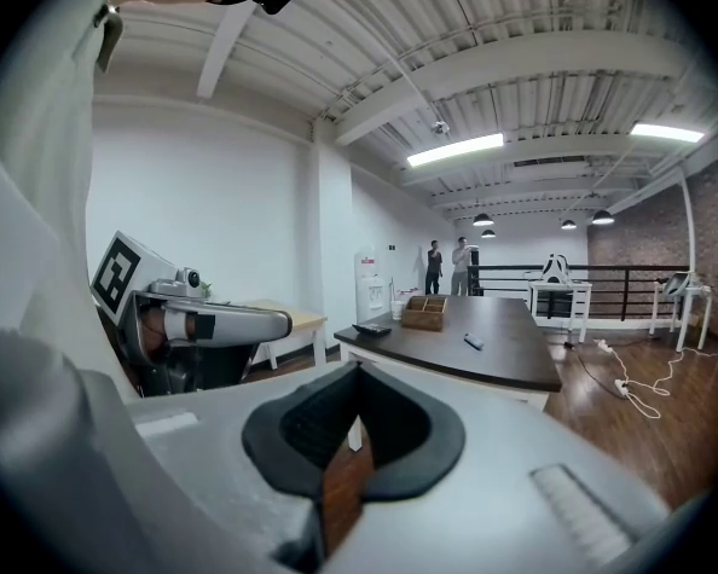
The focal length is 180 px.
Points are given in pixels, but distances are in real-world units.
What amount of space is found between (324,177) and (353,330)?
1.791 metres

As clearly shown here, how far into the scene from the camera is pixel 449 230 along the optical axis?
5.766 m

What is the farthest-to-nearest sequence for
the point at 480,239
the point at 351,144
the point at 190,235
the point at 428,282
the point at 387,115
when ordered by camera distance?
the point at 480,239, the point at 428,282, the point at 351,144, the point at 387,115, the point at 190,235

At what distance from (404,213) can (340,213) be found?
2016mm

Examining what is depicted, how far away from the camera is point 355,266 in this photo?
2614 mm

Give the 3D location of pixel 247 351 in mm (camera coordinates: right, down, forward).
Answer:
(-115, 68, 168)

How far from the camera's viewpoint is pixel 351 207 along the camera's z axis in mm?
2178

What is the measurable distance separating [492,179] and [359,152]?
3.265m

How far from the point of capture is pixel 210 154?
3.635 ft

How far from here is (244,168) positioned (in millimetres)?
1373

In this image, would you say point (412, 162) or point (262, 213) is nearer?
point (262, 213)

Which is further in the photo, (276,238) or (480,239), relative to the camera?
(480,239)

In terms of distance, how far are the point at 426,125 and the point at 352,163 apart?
3.924ft

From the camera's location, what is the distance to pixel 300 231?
6.357 feet

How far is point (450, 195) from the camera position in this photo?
426.6 centimetres

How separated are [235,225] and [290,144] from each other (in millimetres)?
1159

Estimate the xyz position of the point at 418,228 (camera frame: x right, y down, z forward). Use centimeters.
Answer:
(142.4, -136.4, 409.0)

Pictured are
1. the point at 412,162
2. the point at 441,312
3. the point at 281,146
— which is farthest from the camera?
the point at 412,162

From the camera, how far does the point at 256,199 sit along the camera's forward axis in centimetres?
152.5

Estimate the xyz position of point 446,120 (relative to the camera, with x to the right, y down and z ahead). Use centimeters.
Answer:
(118.4, -219.5, 174.3)

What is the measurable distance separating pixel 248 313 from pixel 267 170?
2035mm

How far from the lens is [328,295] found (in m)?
2.022

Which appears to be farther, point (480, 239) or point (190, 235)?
point (480, 239)
